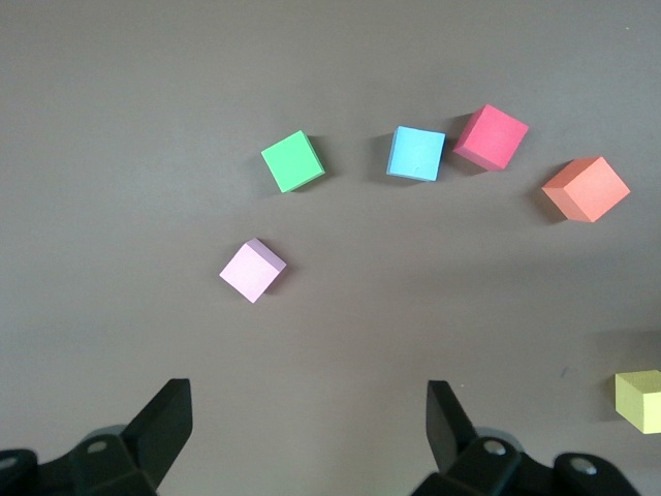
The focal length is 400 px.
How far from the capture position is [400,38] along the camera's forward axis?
547mm

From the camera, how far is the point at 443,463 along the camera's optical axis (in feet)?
0.419

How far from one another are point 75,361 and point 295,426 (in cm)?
37.3

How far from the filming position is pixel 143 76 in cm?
57.1

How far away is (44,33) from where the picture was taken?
567 mm

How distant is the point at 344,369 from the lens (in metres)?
0.626

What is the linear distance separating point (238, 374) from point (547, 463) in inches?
20.15

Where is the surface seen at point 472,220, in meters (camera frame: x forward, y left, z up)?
(0.581, -0.202, 0.046)

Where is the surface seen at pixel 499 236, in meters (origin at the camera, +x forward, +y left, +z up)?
(0.583, -0.242, 0.024)

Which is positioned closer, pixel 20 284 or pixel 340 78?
pixel 340 78

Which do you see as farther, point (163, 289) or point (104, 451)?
point (163, 289)

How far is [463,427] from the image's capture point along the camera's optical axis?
116 mm

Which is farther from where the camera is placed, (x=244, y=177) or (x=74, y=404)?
(x=74, y=404)

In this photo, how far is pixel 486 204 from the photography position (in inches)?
22.69

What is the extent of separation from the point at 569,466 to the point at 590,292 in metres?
0.590

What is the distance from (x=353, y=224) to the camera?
0.591 metres

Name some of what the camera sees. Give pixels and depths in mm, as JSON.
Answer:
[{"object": "orange block", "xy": [588, 188], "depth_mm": 508}, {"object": "pink cube", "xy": [253, 269], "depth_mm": 548}, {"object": "green block", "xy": [291, 161], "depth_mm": 521}]

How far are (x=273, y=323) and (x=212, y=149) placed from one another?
27.7 centimetres
